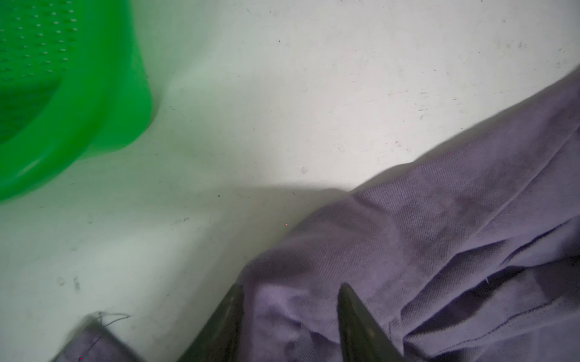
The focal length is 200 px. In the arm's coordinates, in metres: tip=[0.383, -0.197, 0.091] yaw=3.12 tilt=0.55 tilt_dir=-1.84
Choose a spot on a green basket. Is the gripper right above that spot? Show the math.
Green basket: pixel (75, 96)
Spot straight below the gripper: (275, 248)
Offset right in the image ≈ -0.077 m
Offset up in the image ≈ 0.075 m
Image right, in the arm's axes = (cos(yaw), sin(yaw)) = (cos(3.12), sin(3.12)) = (-1.000, 0.022)
Image up, in the arm's axes = (-sin(yaw), cos(yaw)) = (-0.022, -1.000)
Move = offset right × image right + offset up × image up = -0.077 × (-1.000, 0.022) + 0.075 × (-0.022, -1.000) = (0.075, -0.077) m
Goal = tip + move = (0.383, -0.197) + (0.075, -0.077) = (0.458, -0.274) m
Distance to move = √(0.075² + (-0.077)²) = 0.107 m
Lined up (within 0.02 m)? 0.107 ≥ 0.02, so no
